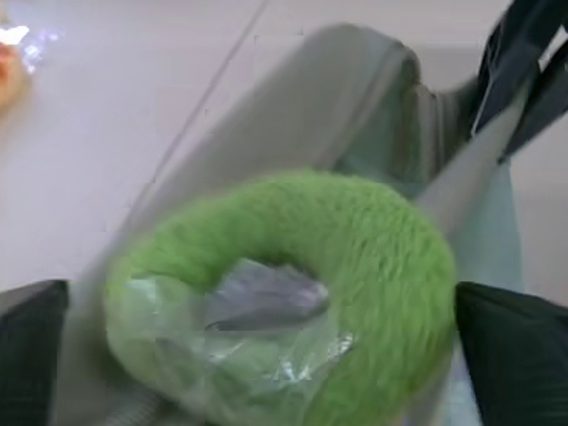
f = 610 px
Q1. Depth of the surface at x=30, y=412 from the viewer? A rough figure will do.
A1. 8 cm.

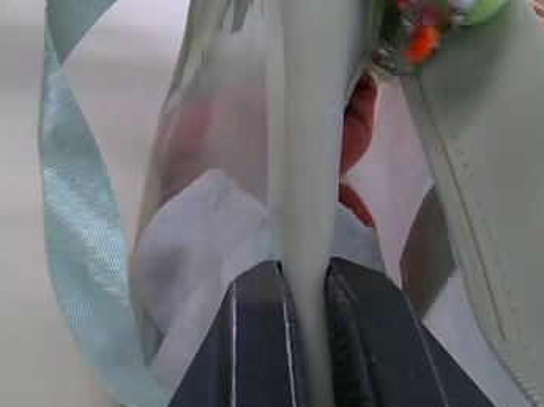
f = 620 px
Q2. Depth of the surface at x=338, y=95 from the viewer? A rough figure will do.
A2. 11 cm.

